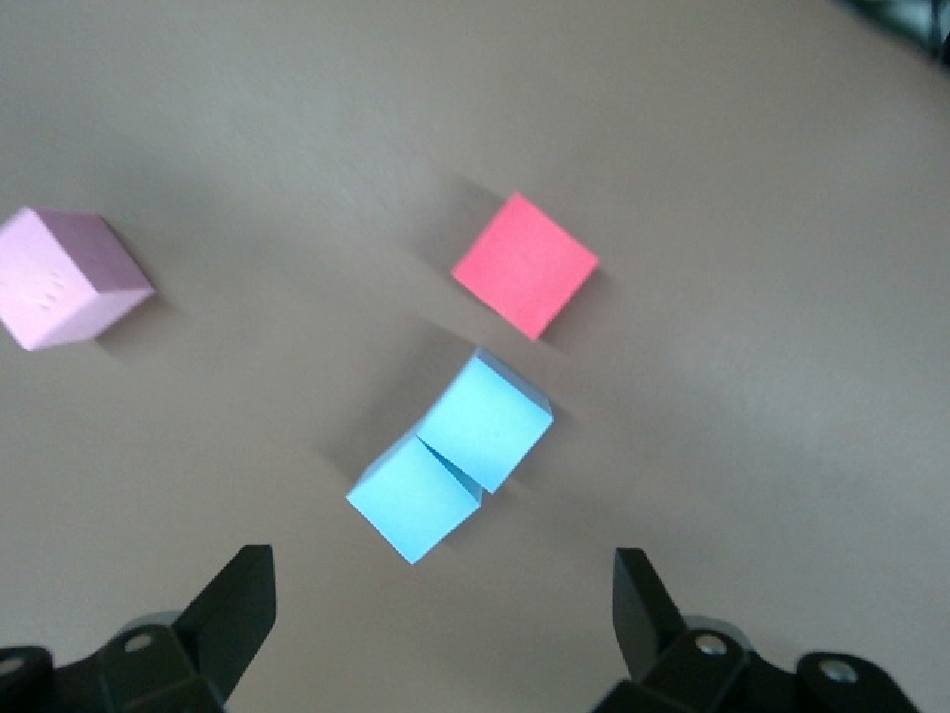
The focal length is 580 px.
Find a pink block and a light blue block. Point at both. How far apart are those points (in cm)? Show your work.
Pink block: at (70, 281), depth ≈ 33.9 cm
Light blue block: at (490, 416), depth ≈ 34.5 cm
Gap in the image plane ≈ 26.2 cm
Depth gap = 34.5 - 33.9 = 0.6 cm
Total distance = √(gap in the image plane² + depth gap²) = √(26.2² + 0.6²) = 26.2 cm
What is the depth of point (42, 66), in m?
0.375
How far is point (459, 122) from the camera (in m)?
0.373
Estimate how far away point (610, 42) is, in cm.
36.2
